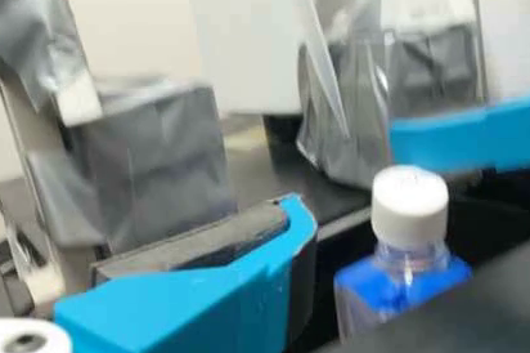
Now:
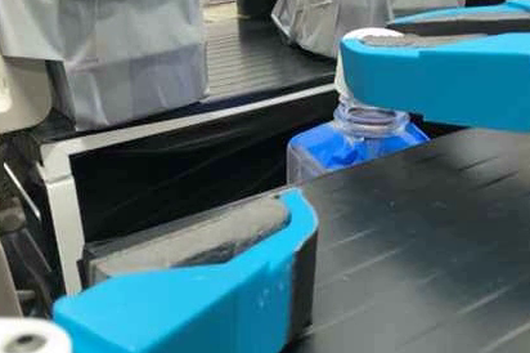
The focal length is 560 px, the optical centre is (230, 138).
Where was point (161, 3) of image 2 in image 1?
[190, 172]
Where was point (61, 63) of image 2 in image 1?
[106, 245]
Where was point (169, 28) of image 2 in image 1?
[199, 193]
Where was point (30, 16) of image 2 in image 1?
[75, 206]
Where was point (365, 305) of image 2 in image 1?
out of view
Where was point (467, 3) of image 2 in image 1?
hidden
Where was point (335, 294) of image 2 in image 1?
out of view
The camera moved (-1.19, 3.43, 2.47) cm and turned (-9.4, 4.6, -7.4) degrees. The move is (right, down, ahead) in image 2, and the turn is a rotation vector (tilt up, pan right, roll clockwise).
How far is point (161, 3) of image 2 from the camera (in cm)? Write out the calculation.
Same point in image 1: (190, 172)
Lens distortion: small
Corrected for the turn = (190, 172) rotated by (9.4, -4.6, 7.4) degrees = (146, 72)
Parallax in y = 72 - 3 = 69 px
Pixels from centre = 72 - 138 = -66 px
Depth = (focal length * move down - pixels from centre * move ahead) / parallax = (560 * 3.43 - (-66) * 2.47) / 69 = (1920.8 - (-163.02)) / 69 = 2083.82 / 69 = 30.2 cm
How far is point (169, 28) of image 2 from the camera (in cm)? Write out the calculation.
Same point in image 1: (199, 193)
Lens distortion: small
Corrected for the turn = (199, 193) rotated by (9.4, -4.6, 7.4) degrees = (153, 94)
Parallax in y = 94 - 28 = 66 px
Pixels from centre = 94 - 138 = -44 px
Depth = (focal length * move down - pixels from centre * move ahead) / parallax = (560 * 3.43 - (-44) * 2.47) / 66 = (1920.8 - (-108.68)) / 66 = 2029.48 / 66 = 30.7 cm
